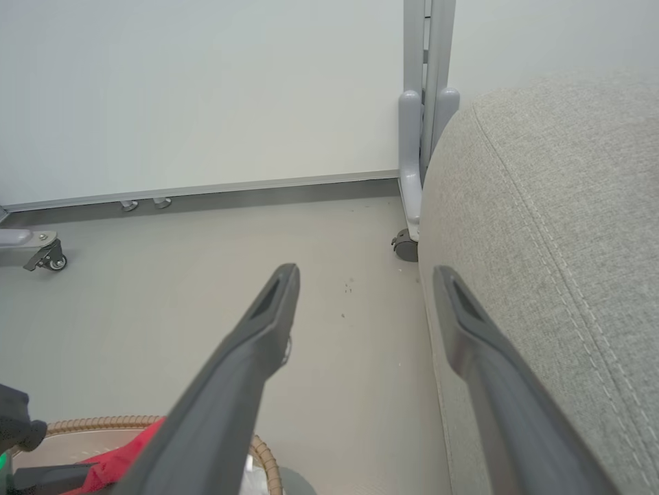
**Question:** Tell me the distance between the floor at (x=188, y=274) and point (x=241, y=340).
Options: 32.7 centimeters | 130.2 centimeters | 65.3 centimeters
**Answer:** 65.3 centimeters

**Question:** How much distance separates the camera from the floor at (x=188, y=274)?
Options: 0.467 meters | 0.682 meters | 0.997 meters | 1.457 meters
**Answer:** 0.682 meters

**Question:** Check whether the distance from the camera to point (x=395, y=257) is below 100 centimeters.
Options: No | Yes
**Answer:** Yes

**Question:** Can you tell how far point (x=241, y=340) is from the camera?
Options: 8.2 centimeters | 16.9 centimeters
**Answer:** 8.2 centimeters

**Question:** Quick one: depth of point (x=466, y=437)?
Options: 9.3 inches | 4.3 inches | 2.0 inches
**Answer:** 9.3 inches

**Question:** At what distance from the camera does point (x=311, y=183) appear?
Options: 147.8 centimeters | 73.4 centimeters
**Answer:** 73.4 centimeters

